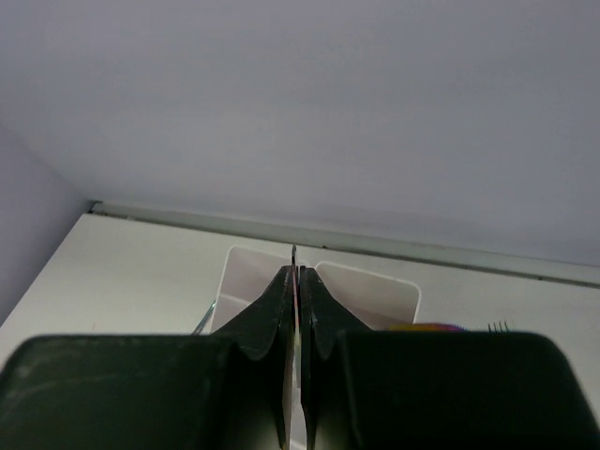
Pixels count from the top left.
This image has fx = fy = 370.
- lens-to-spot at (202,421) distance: 30 millimeters.
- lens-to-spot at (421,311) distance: 418 millimeters.
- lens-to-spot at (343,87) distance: 308 millimeters.
